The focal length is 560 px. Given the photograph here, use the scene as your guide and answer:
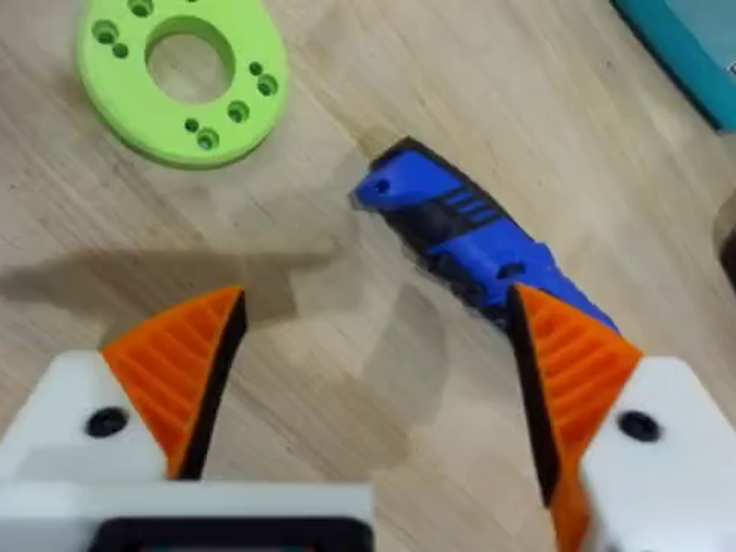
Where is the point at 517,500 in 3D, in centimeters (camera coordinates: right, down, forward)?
(9.2, 13.8, 34.8)

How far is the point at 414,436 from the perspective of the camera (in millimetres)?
316

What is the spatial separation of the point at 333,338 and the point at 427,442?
85mm

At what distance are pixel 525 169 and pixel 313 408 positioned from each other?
0.19m

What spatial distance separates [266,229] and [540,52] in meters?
0.21

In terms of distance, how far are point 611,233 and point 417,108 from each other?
0.533ft

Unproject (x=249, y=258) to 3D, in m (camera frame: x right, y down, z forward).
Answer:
(-0.058, -0.009, 0.274)

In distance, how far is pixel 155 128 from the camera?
0.23 metres

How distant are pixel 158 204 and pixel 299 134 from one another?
78 millimetres

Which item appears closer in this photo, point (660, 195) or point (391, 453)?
point (391, 453)

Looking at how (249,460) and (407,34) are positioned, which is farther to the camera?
(407,34)

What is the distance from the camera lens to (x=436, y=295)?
1.046 ft

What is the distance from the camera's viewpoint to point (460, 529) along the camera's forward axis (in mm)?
331

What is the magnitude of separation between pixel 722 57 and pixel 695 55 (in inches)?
0.64

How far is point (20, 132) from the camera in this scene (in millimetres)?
231

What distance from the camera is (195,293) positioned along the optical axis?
26.3 cm

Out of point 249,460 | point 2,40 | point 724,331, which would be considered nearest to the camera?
point 2,40

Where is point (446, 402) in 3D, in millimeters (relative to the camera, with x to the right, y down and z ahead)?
(45, 73, 324)

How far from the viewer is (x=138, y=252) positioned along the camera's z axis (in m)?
0.25

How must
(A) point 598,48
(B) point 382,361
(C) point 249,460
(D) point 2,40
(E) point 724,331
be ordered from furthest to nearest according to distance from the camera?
(E) point 724,331, (A) point 598,48, (B) point 382,361, (C) point 249,460, (D) point 2,40

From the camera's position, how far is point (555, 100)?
35.2 centimetres

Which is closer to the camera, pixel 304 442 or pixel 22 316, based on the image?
pixel 22 316

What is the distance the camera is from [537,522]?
0.35 metres
